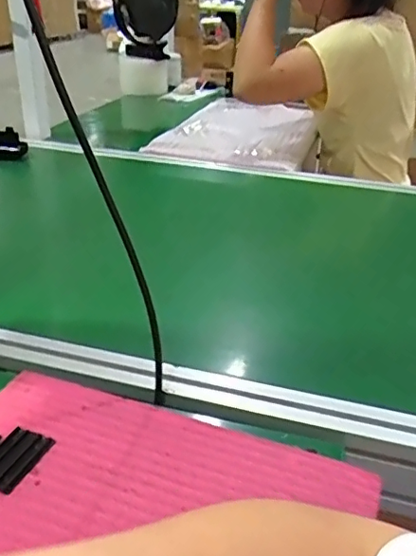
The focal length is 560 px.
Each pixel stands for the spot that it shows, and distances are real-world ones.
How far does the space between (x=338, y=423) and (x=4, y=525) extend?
270 mm

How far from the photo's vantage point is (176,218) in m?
1.352

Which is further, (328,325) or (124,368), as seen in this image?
(328,325)

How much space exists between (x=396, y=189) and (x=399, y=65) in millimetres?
313

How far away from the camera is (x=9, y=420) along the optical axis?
0.457 meters

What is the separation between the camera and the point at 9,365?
1.798 ft

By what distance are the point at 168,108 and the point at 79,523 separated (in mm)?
1416

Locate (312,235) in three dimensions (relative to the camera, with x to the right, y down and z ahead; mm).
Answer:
(236, -95, 1252)

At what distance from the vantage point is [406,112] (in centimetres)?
118.1

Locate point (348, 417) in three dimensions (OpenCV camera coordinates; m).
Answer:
(0.122, 0.121, 0.483)

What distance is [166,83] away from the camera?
5.608ft

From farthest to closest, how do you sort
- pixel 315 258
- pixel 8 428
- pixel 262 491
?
pixel 315 258 > pixel 8 428 > pixel 262 491

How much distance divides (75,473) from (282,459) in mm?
155

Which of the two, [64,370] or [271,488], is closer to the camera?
[271,488]

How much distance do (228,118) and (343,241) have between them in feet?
1.487

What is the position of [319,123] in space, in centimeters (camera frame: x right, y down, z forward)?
(25.3, -34.8, 124.8)

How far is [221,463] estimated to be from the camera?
0.424 m

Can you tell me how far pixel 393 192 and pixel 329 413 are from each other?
0.610 m

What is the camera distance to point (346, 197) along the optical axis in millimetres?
1060

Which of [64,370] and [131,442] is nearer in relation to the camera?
[131,442]

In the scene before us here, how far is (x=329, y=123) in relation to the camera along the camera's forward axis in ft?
4.015

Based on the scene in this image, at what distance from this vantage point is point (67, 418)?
1.520ft

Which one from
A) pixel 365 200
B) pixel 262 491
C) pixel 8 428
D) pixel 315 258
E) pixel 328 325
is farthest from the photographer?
pixel 328 325
